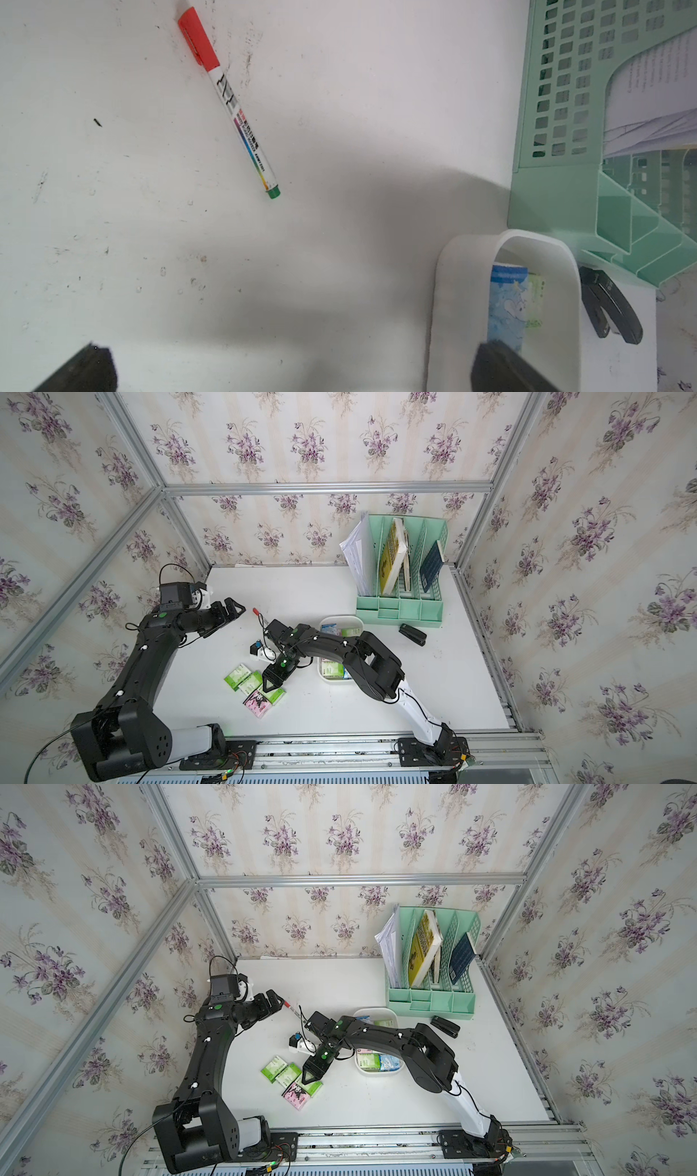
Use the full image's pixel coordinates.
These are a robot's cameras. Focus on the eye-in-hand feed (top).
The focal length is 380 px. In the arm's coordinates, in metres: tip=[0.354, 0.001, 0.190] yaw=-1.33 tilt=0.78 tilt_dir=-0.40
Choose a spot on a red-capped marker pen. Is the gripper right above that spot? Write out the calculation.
Red-capped marker pen: pixel (227, 100)
Spot straight below the gripper: (153, 261)
Offset right in the image ≈ 0.044 m
Offset up in the image ≈ 0.104 m
Image right, in the arm's axes = (cos(yaw), sin(yaw)) = (cos(-1.33), sin(-1.33)) = (0.238, -0.971)
Image up, in the arm's axes = (-sin(yaw), cos(yaw)) = (0.971, 0.238)
Move = offset right × image right + offset up × image up = 0.044 × (0.238, -0.971) + 0.104 × (0.971, 0.238) = (0.111, -0.018) m
New position = tip + move = (0.354, 0.001) + (0.111, -0.018) = (0.465, -0.017) m
Distance to move = √(0.111² + (-0.018)²) = 0.112 m
Lined up (within 0.02 m)? 0.112 ≥ 0.02, so no
